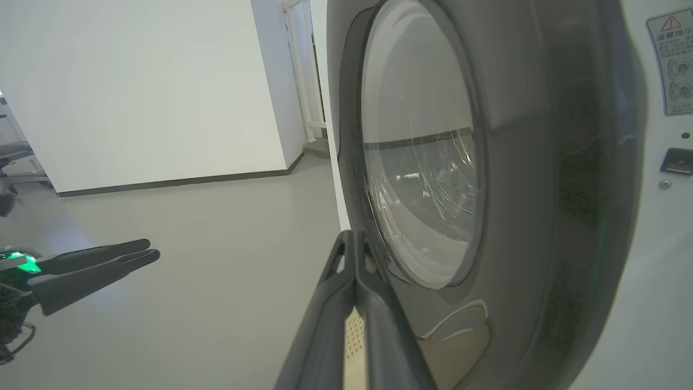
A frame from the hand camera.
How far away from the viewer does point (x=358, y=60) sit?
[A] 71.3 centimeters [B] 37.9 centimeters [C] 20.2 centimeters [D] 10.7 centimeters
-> B
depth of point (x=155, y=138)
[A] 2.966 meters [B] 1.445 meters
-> B
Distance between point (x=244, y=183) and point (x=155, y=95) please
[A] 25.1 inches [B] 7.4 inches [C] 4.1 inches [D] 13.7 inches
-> A
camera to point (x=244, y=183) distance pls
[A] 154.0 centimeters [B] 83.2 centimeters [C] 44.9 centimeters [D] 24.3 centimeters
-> A
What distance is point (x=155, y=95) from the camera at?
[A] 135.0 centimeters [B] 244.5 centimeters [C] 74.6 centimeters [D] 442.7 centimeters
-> A
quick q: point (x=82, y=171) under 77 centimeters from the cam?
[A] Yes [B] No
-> B
